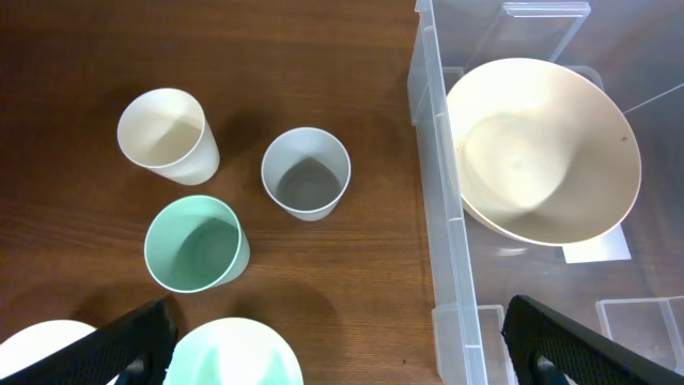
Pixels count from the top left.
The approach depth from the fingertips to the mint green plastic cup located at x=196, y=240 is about 0.218 metres.
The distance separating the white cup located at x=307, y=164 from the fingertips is 0.283 metres.
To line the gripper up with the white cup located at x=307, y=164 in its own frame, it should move 0.038 metres to the left and 0.062 metres down.
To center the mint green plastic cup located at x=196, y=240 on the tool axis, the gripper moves 0.146 metres to the left and 0.121 metres down.
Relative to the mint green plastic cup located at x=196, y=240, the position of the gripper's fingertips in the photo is lower.
